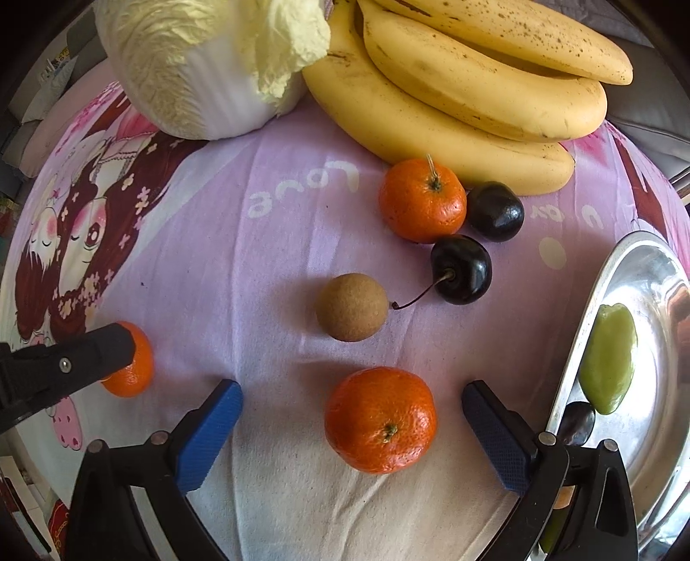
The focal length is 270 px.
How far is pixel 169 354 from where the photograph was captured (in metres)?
0.106

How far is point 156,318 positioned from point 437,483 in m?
0.156

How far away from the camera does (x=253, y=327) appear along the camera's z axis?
10.7 centimetres

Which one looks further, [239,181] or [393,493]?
[239,181]

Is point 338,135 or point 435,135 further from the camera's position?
point 338,135

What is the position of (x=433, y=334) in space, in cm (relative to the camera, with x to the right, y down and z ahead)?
(3.4, 1.2, 10.5)

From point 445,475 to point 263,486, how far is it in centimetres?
8.2

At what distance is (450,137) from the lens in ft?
0.310

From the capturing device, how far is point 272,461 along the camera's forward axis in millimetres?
98

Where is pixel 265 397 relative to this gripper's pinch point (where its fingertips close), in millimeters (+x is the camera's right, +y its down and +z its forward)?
(-37, 3, -27)

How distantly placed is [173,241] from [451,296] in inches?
5.37

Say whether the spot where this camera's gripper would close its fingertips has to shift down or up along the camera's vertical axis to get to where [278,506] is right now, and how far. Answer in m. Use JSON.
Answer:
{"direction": "down", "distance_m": 0.058}

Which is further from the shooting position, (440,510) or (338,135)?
(338,135)

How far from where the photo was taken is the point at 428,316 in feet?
0.349

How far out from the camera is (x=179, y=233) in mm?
115

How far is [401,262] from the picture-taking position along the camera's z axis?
111 mm

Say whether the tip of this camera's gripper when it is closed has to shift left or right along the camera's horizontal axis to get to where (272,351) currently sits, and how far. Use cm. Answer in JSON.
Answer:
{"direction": "left", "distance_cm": 3.3}

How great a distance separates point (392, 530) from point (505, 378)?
0.088m

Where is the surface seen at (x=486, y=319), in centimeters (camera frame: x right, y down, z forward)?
(5.9, 0.6, 10.5)

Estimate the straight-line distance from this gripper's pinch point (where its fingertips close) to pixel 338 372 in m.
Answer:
0.028

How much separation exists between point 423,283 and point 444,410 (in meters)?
0.055

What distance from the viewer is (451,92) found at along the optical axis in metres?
0.072

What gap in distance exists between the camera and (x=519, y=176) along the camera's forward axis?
0.335 ft

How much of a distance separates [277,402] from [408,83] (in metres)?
0.143

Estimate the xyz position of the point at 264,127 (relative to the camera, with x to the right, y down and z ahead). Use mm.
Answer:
(-50, -104, 124)
